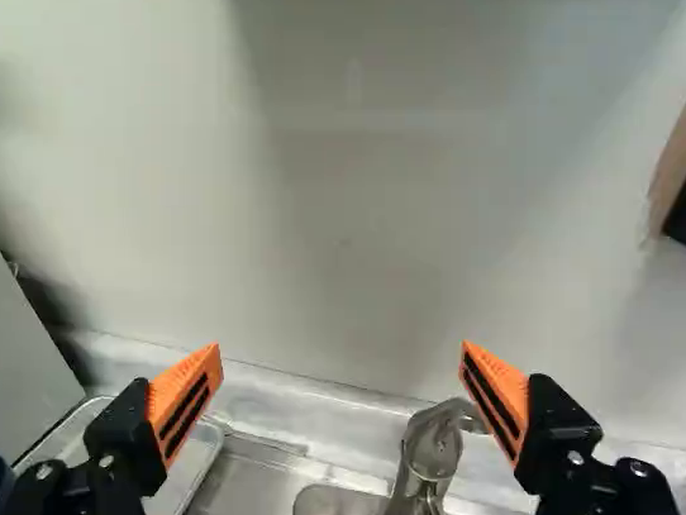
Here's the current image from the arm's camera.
From the look of it, the tap at (425, 458) is 23.3 centimeters from the camera.
The distance from the camera to the tray at (185, 468) comes out to 36.8 centimeters.
From where the picture was taken, point (568, 509) is about 8.4 centimeters away.
